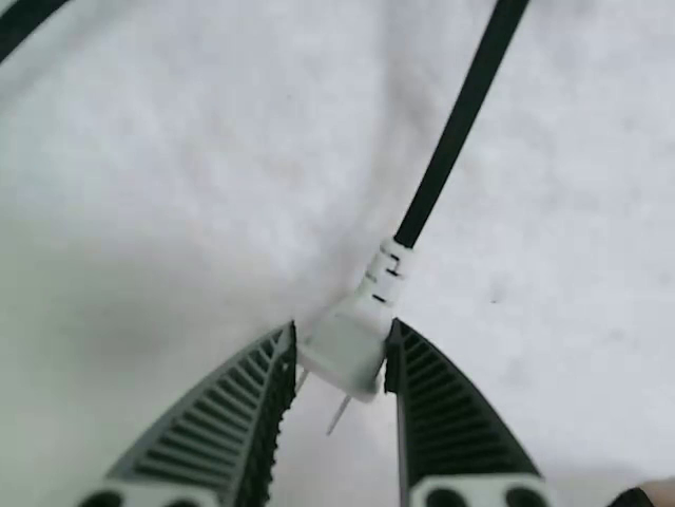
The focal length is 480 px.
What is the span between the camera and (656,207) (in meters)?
0.136

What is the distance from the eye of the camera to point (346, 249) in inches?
5.36

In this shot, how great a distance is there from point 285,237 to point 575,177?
0.079 m

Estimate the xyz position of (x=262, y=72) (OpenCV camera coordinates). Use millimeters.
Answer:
(-16, -41, 113)

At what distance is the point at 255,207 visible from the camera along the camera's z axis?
13.0cm

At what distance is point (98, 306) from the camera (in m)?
0.142

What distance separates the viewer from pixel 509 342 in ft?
0.511

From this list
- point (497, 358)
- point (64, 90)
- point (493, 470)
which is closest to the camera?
point (493, 470)

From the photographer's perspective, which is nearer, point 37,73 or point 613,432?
point 37,73

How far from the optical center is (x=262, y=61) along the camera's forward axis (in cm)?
11.1

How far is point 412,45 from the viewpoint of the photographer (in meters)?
0.111

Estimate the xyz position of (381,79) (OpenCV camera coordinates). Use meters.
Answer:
(0.013, -0.040, 0.115)

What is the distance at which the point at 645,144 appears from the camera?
4.91 inches

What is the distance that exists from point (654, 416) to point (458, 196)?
133 millimetres

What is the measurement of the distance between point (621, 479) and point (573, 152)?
16.4 cm

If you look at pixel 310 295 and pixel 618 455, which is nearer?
pixel 310 295

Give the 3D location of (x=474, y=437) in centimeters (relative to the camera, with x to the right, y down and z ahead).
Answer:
(2.6, 3.5, 8.8)

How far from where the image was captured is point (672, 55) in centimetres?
11.2

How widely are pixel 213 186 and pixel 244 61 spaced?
0.033 m

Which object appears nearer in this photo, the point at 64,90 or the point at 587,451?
the point at 64,90

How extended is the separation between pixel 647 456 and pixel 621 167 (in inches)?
5.66

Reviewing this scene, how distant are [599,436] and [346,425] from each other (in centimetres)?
10.0

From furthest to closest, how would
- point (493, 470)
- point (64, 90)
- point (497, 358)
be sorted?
point (497, 358) → point (64, 90) → point (493, 470)
